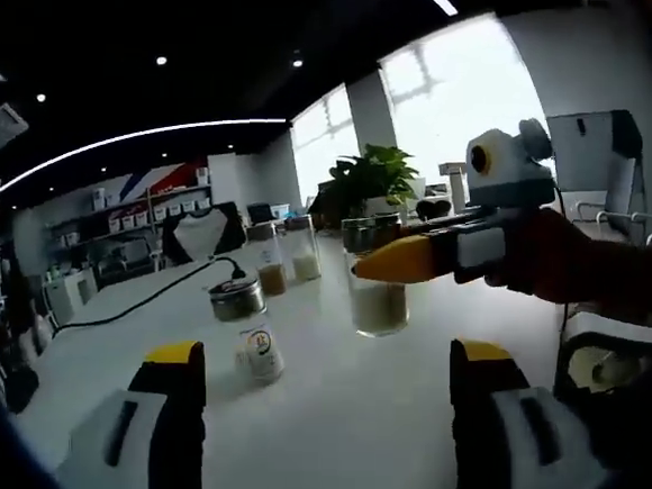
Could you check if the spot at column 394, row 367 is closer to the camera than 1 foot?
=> Yep
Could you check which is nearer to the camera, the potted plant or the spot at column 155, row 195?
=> potted plant
